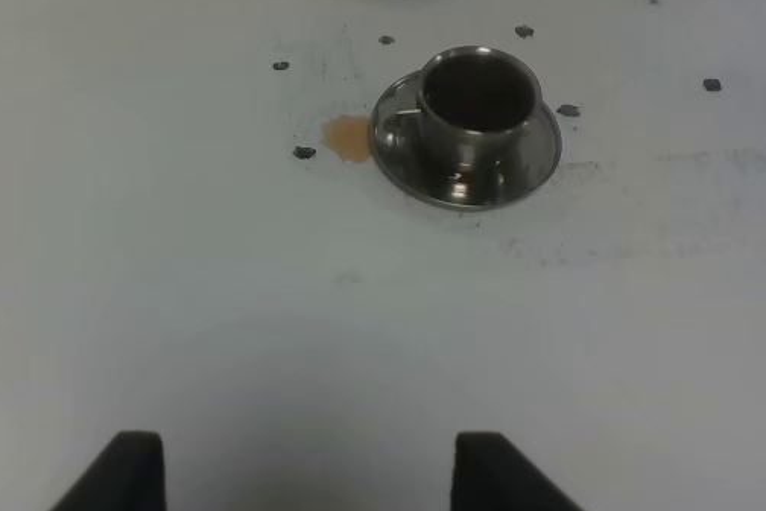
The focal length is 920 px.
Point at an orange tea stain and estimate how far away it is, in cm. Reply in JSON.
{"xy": [348, 139], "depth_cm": 46.1}
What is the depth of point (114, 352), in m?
0.388
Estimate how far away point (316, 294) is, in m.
0.407
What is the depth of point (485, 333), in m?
0.398
